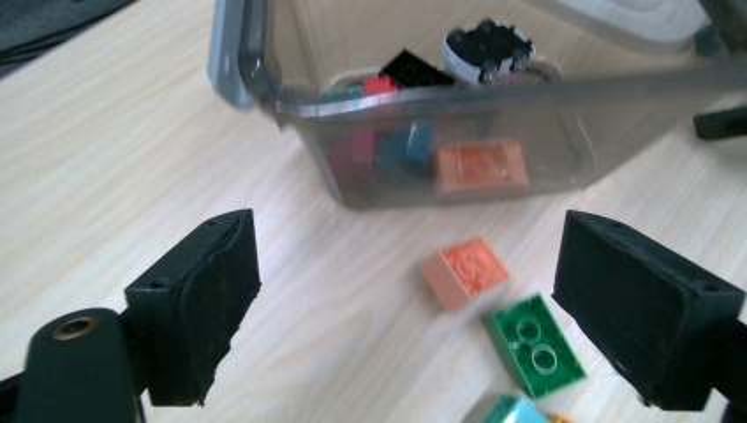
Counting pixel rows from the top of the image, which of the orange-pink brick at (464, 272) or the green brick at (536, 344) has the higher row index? the green brick
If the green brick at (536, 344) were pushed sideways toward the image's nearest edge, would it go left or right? right
